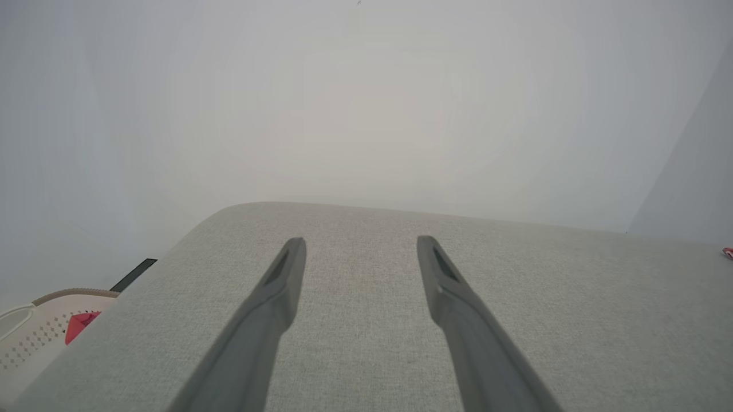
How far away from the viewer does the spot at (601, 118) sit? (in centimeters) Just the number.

60.2

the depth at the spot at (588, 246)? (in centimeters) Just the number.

37.0

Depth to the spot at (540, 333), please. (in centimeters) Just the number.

25.4

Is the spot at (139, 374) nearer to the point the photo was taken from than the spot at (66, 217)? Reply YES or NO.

YES

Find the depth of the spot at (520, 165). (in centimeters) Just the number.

65.6

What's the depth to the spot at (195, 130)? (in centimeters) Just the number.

62.8

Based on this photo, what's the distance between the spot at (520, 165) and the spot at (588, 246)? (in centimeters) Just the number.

32.5

